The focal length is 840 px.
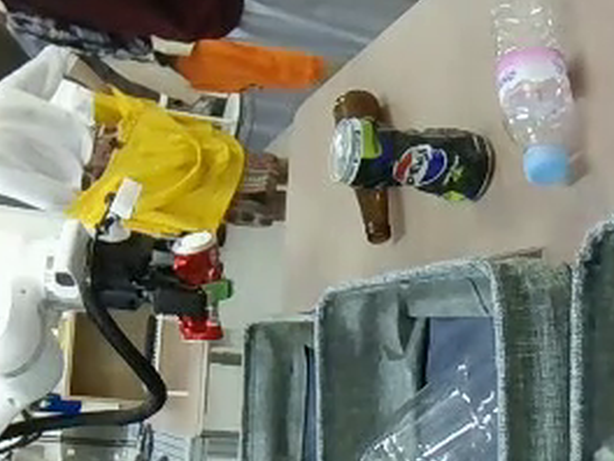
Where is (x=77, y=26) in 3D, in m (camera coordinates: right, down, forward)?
(-0.567, -0.504, 1.996)

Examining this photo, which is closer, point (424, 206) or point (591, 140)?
point (591, 140)

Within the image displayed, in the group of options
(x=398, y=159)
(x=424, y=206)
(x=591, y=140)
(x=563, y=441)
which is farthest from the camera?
(x=424, y=206)

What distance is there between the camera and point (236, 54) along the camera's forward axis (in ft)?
8.307

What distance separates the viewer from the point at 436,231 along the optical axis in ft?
2.625

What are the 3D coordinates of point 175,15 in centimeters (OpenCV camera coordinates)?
(-32.8, -53.4, 203.5)

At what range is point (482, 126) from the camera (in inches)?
28.81

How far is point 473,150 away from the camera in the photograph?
0.707m

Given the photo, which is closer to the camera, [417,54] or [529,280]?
[529,280]

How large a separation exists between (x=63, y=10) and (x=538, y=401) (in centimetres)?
173.0

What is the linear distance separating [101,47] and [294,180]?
1.122m

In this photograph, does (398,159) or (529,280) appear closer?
(529,280)

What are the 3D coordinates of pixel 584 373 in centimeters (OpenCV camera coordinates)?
(14.9, 7.6, 43.1)

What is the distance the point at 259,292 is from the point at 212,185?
0.371 meters

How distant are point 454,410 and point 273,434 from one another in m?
0.414

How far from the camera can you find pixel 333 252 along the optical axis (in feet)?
3.461

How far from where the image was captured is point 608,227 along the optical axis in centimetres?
42.2

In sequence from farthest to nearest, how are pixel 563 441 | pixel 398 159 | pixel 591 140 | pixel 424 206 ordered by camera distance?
pixel 424 206 → pixel 398 159 → pixel 591 140 → pixel 563 441

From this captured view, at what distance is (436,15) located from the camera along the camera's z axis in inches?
33.43

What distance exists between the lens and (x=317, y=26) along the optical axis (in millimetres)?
2169

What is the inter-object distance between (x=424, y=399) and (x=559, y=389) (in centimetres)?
24.2

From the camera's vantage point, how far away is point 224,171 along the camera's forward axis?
2692 millimetres

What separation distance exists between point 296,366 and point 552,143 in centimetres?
57.9
